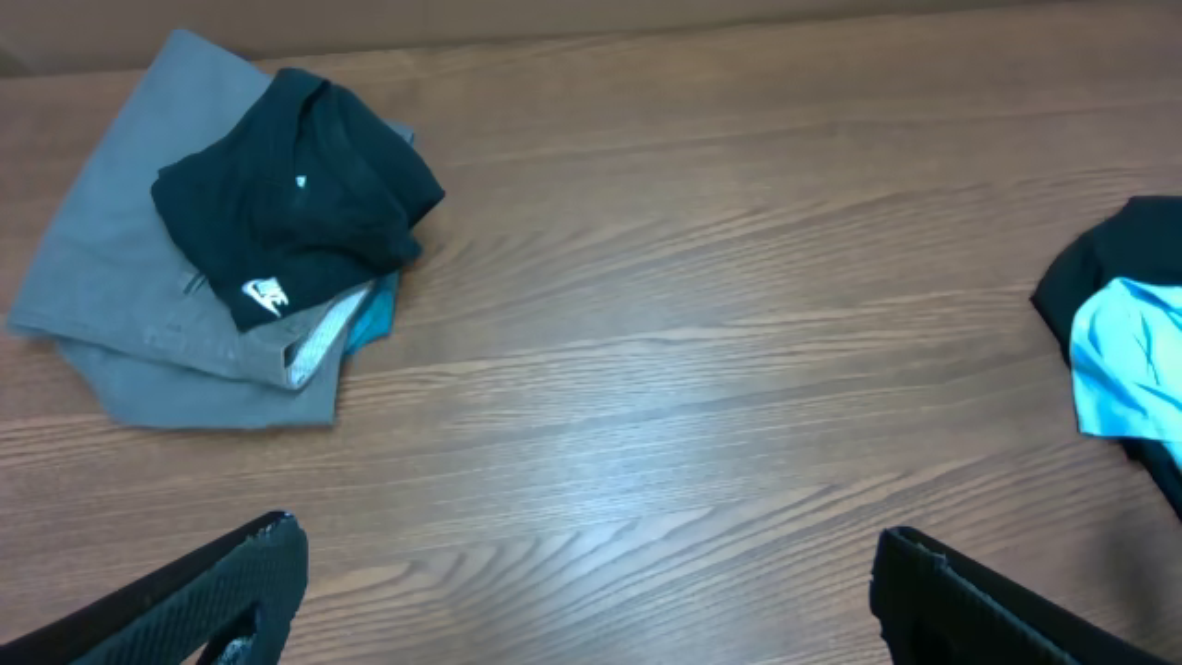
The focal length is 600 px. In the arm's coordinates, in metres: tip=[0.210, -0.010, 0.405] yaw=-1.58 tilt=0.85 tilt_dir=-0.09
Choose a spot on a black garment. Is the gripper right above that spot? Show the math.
Black garment: pixel (292, 204)
Where the gripper would land: (542, 571)
Error right in the picture ≈ -0.204 m
Error up in the picture ≈ 0.258 m
Picture right, in the arm's axes = (cos(yaw), sin(yaw)) = (cos(-1.58), sin(-1.58)) = (-0.009, -1.000)
Picture up, in the arm's axes = (-sin(yaw), cos(yaw)) = (1.000, -0.009)
Move = error right × picture right + error up × picture up = -0.204 × (-0.009, -1.000) + 0.258 × (1.000, -0.009) = (0.260, 0.202) m
Target = tip + move = (0.210, -0.010) + (0.260, 0.202) = (0.470, 0.192) m
Length of the move = √(0.260² + 0.202²) = 0.329 m
Lined up (within 0.02 m)? 0.329 ≥ 0.02, so no
